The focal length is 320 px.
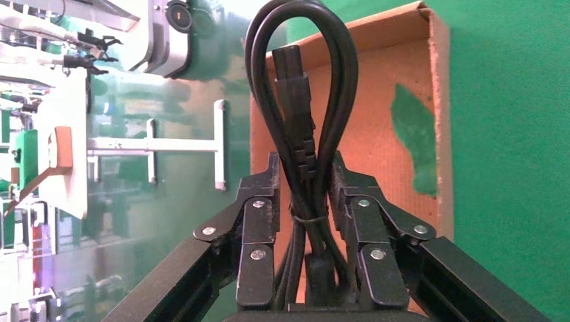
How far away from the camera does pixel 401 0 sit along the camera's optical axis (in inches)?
12.45

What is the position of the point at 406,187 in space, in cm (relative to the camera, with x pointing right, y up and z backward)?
(12.2, -2.6, -32.2)

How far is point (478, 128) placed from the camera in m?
0.27

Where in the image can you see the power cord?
(290, 75)

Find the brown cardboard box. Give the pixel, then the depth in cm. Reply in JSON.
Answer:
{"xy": [385, 61], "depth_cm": 33.2}

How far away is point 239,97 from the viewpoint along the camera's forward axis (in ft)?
5.20

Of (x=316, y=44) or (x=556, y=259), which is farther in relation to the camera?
(x=316, y=44)

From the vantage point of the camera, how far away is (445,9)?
287mm

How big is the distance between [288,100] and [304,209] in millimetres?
52

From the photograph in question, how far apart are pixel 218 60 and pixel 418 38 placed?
4.947 feet

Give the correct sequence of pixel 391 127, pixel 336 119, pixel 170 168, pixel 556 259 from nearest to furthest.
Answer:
pixel 336 119
pixel 556 259
pixel 391 127
pixel 170 168

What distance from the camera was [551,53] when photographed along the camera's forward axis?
0.23m

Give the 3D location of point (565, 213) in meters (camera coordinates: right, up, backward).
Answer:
(0.200, -0.037, -0.226)

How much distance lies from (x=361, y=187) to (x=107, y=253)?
10.806ft

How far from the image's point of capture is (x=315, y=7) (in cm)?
12.2

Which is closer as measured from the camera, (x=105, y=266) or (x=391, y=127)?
(x=391, y=127)

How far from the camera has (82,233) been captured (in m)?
3.28

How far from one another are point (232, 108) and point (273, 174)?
1530mm

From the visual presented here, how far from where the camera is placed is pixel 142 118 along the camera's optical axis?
232.4 cm
